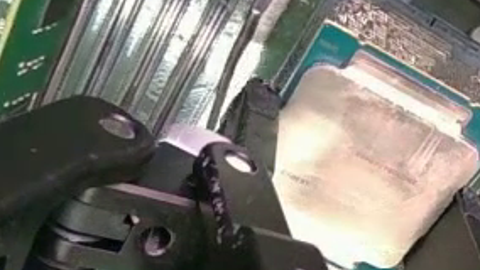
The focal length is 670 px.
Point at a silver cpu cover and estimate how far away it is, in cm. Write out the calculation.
Pixel: (376, 156)
Endpoints: (281, 123), (444, 206)
Apparent size = sqrt((444 - 281)^2 + (206 - 123)^2) = 183 px
True size: about 4.0 cm
Depth = focal length * true size / apparent size = 670 * 4.0 / 183 = 14.6 cm
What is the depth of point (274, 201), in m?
0.106
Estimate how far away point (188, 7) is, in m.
0.166
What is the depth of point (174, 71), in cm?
17.6
